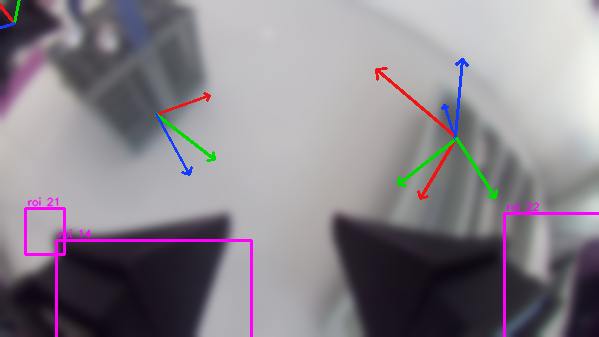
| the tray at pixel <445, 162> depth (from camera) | 28.9 centimeters. |
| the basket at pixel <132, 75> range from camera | 15.2 centimeters. |
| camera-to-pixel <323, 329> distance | 16.3 centimeters. |
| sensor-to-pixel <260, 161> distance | 24.8 centimeters. |
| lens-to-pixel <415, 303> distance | 5.0 centimeters. |
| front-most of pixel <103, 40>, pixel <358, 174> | Pixel <103, 40>. |
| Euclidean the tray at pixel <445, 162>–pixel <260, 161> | 26.1 centimeters. |
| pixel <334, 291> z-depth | 20.5 centimeters. |
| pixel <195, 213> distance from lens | 21.5 centimeters. |
